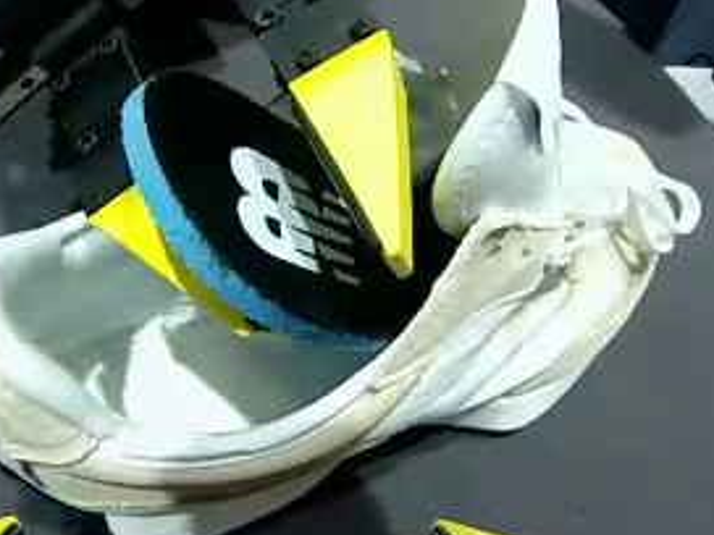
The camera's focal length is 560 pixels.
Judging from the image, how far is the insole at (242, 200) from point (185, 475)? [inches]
2.3 in.

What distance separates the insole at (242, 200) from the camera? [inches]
4.0 in.

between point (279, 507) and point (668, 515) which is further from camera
Point (668, 515).

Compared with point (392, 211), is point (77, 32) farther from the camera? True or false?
True.

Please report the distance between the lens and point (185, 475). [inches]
4.3 in.

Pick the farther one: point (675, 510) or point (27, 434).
Point (675, 510).

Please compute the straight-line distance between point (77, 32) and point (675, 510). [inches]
11.3 in.

